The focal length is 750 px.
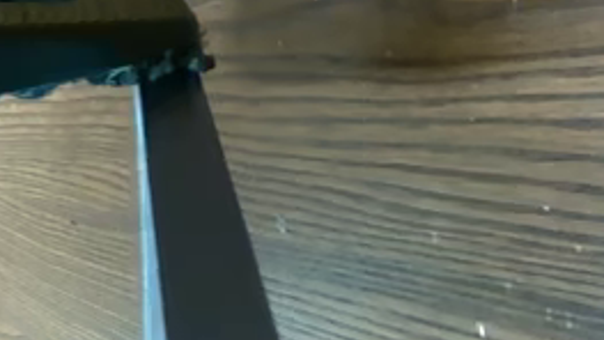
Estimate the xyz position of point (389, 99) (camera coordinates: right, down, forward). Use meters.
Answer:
(0.020, -0.017, 0.179)

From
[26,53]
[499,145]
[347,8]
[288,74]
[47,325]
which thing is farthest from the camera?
[47,325]

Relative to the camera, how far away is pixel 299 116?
0.666 feet

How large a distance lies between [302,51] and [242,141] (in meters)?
0.04

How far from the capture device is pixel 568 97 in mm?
146

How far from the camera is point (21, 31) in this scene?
0.243ft

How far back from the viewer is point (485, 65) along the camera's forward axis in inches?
6.18

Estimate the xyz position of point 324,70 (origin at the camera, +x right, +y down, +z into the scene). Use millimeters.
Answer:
(5, -26, 192)

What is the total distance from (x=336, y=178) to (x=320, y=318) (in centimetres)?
4.5

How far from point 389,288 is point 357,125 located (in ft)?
0.14

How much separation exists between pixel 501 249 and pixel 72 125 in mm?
206

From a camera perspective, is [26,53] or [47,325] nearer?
[26,53]

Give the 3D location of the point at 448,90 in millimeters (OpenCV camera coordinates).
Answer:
(31, -17, 165)

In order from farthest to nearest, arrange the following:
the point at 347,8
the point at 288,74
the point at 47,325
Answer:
1. the point at 47,325
2. the point at 288,74
3. the point at 347,8

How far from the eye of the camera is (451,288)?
0.589 feet

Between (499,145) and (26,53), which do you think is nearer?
(26,53)

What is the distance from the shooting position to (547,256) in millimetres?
159

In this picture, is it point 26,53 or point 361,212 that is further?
point 361,212

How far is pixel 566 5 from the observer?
0.465 ft

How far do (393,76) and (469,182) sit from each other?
30mm

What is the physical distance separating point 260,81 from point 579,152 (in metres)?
0.09

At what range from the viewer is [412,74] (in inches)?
6.75

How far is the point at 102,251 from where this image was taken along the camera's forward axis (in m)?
0.32
